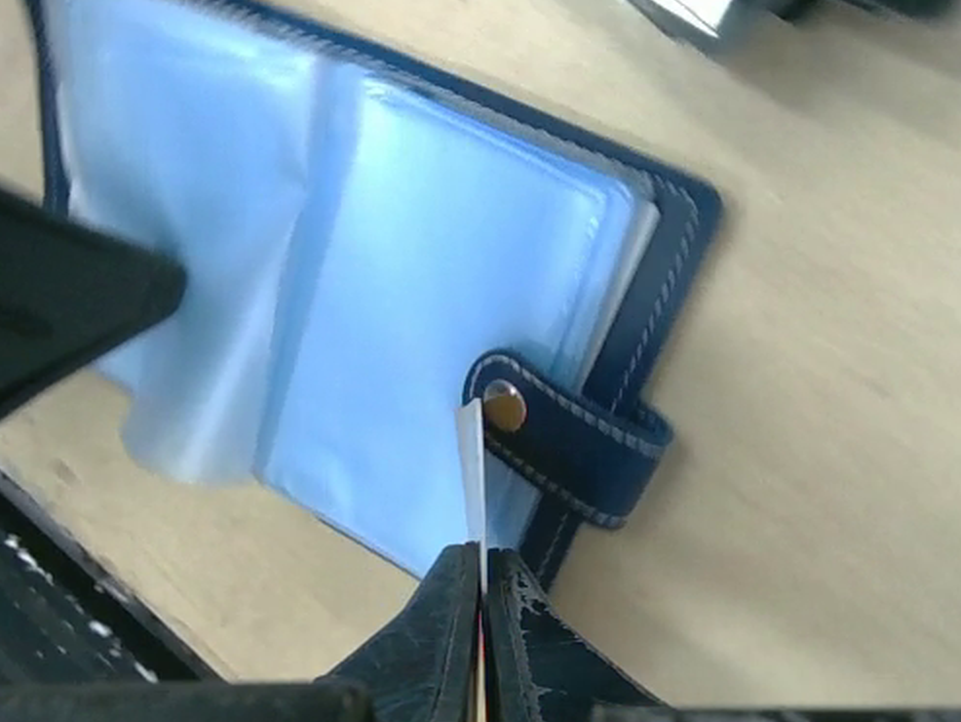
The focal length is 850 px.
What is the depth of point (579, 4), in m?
0.15
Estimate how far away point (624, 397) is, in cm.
16.0
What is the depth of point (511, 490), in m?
0.17
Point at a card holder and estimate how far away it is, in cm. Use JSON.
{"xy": [416, 231], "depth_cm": 16.8}
